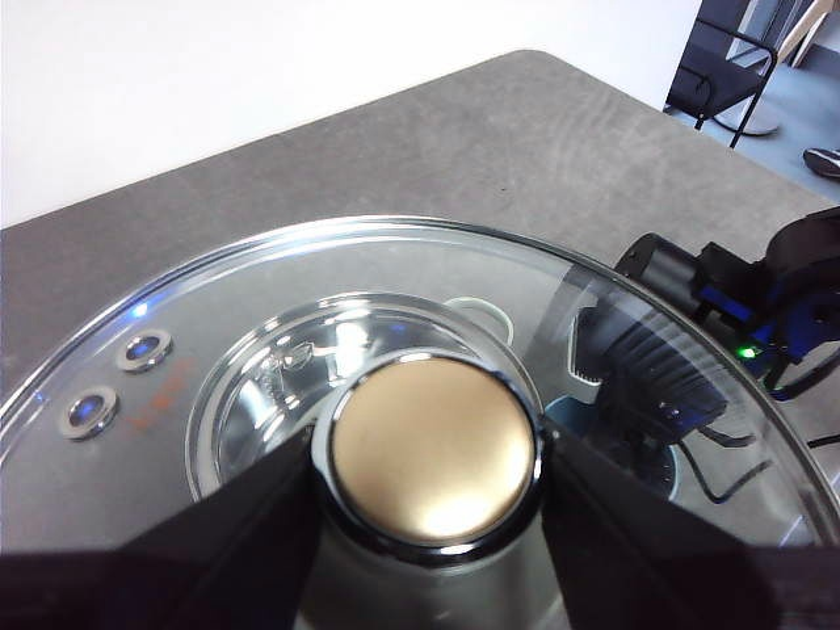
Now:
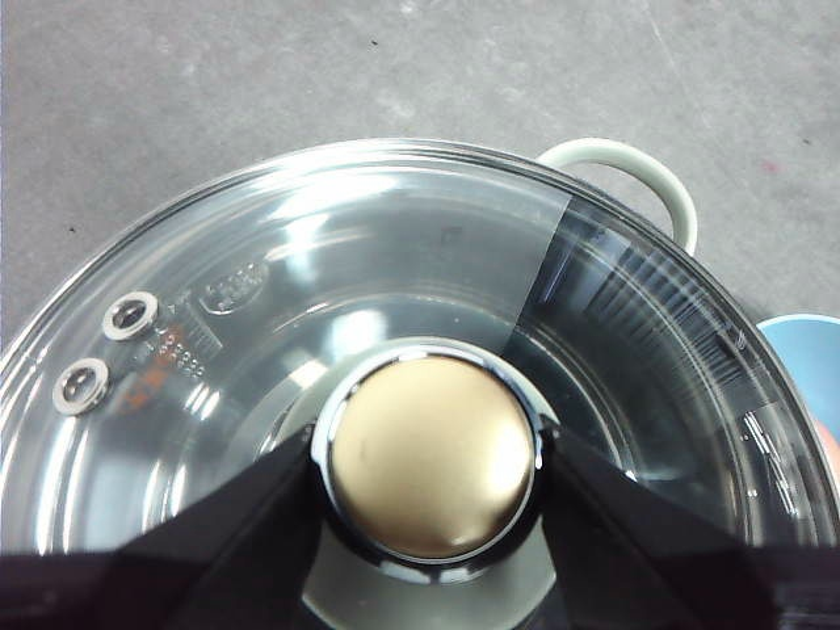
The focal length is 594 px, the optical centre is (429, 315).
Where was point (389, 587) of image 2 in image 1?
moved
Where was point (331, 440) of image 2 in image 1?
moved
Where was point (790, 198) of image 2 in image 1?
hidden
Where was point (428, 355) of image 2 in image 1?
moved
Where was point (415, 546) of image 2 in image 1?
moved
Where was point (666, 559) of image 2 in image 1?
on the gripper
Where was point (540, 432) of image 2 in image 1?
on the gripper
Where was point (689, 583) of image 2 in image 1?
on the gripper
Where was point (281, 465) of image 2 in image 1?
on the gripper
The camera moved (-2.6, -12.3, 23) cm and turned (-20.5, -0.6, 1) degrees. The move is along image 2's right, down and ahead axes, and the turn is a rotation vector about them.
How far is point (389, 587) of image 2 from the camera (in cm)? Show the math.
Same point in image 1: it moved, so can't triangulate
Estimated depth ~ 11.2 cm
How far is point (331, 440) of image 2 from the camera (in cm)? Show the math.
Same point in image 1: it moved, so can't triangulate
Estimated depth ~ 10.9 cm
